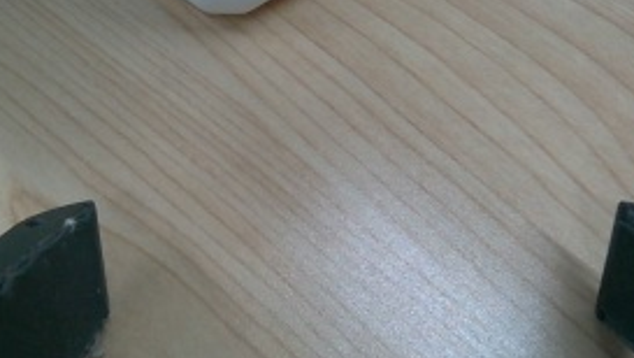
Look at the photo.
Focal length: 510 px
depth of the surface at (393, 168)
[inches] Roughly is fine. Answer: 4 in, roughly.
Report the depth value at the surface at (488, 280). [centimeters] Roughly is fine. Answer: About 10 cm from the camera.
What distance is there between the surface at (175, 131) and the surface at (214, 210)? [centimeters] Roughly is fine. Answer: About 2 cm, straight-line.
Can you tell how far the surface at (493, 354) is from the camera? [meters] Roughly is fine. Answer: It's about 0.09 m away.
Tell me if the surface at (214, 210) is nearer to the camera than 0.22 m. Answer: Yes
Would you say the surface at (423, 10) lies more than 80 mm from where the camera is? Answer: Yes
